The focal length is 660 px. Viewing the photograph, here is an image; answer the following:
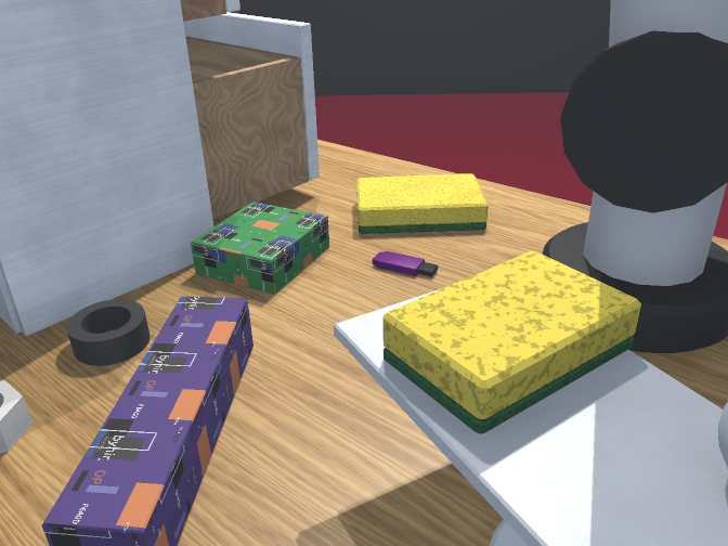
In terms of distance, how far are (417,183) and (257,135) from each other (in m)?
0.15

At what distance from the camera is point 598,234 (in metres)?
0.43

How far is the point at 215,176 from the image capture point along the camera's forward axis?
54.9 centimetres

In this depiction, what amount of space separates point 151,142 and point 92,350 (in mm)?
155

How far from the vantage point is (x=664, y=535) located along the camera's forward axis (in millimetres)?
207

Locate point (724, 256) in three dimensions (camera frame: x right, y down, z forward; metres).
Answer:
(0.238, -0.011, 0.450)

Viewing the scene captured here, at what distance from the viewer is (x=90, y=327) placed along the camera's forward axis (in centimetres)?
43.6

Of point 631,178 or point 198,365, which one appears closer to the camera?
point 198,365

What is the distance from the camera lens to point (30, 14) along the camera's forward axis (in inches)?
14.98

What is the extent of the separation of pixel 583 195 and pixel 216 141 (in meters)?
2.39

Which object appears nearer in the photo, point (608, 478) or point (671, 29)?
point (608, 478)

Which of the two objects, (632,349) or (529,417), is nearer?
(529,417)

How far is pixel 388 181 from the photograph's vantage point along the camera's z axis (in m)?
0.61

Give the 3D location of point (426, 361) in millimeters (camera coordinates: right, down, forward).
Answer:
(24, 34, 257)

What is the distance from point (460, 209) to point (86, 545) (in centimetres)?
38.9

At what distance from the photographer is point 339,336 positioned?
30.8 centimetres

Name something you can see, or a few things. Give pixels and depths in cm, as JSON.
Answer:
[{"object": "sponge", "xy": [508, 337], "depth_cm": 25.7}, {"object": "box", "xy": [261, 246], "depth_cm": 48.9}]

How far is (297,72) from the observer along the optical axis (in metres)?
0.58
